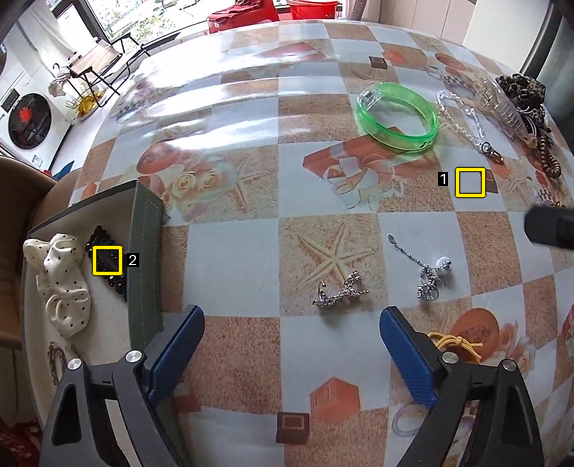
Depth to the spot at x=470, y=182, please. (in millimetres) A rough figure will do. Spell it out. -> one hundred fifty-one millimetres
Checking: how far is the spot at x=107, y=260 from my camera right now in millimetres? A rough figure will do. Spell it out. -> one hundred forty-eight millimetres
